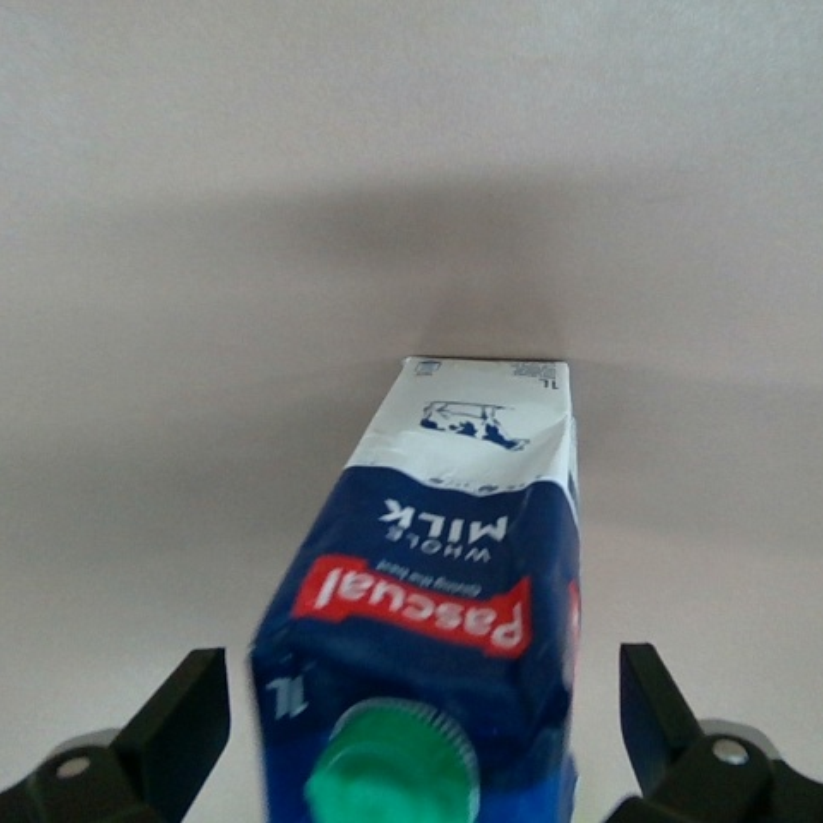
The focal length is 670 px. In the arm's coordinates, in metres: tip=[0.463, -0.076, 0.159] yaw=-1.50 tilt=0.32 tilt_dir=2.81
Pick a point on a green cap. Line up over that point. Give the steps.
Green cap: pixel (398, 762)
Spot straight below the gripper: (425, 655)
Error right in the image ≈ 0.000 m
Error up in the image ≈ 0.000 m
Image right, in the arm's axes = (cos(yaw), sin(yaw)) = (cos(-1.50), sin(-1.50)) = (0.071, -0.997)
Image up, in the arm's axes = (-sin(yaw), cos(yaw)) = (0.997, 0.071)
Move = error right · image right + error up · image up = 0.000 · (0.071, -0.997) + 0.000 · (0.997, 0.071) = (0.000, 0.000) m
New position = tip + move = (0.463, -0.076) + (0.000, 0.000) = (0.463, -0.076) m
Distance to move = √(0.000² + 0.000²) = 0.000 m
Lined up to begin with (within 0.02 m)? 0.000 < 0.02, so yes
